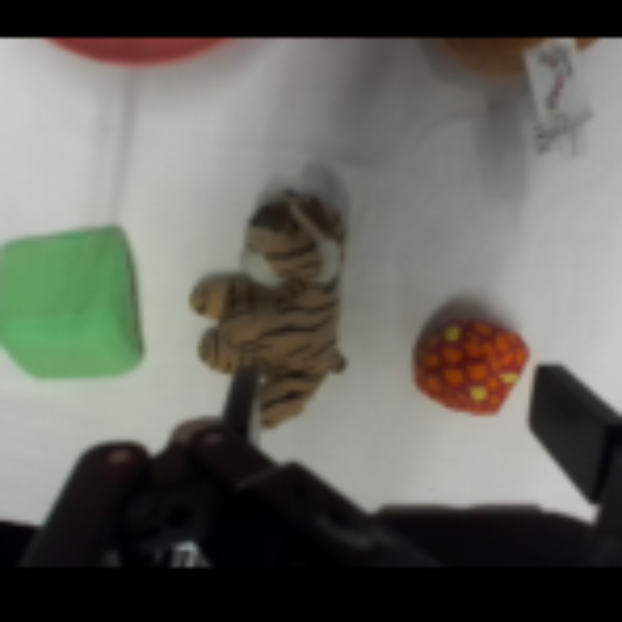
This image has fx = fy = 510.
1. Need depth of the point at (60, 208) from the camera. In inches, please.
13.0
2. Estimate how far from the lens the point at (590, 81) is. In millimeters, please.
307
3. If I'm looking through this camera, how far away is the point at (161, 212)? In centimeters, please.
33.1
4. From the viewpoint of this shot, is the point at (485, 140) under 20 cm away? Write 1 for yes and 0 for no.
0
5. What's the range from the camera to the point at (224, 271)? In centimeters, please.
34.4
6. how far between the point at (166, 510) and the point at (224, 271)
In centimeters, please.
25.8
